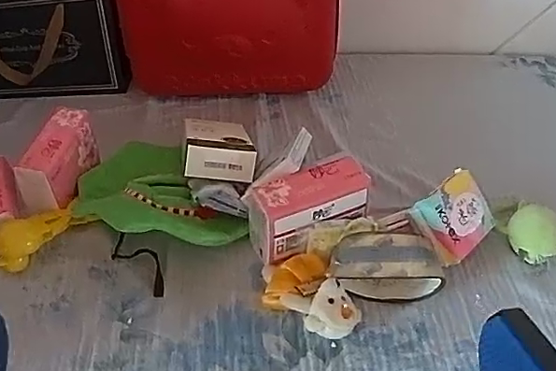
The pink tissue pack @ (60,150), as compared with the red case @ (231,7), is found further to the left in the image.
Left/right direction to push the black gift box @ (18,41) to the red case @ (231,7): right.
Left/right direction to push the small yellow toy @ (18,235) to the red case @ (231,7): right.
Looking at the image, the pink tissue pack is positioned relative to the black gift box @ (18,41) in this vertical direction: down.
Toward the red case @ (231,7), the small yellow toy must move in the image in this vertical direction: up.
